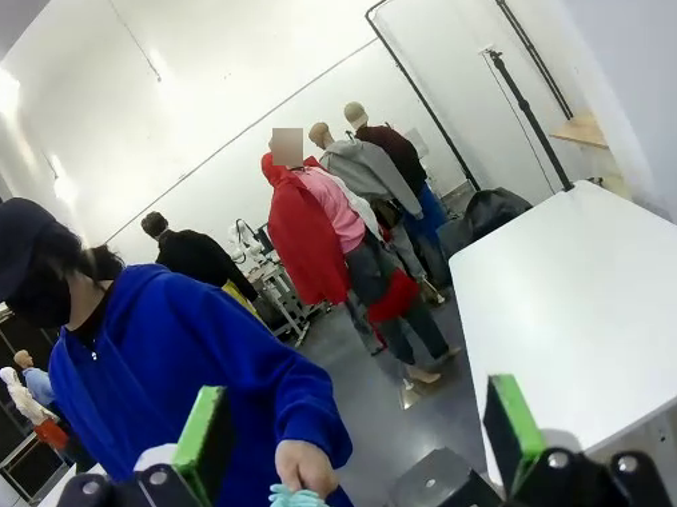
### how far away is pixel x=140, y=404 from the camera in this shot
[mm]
About 757 millimeters

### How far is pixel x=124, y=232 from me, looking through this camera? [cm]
About 527.3 centimeters

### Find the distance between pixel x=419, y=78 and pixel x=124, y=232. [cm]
About 376.9 centimeters

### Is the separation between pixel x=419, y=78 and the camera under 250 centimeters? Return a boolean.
False

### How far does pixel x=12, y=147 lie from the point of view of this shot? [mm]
About 5093 millimeters

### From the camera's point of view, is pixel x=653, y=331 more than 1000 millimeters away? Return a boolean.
False

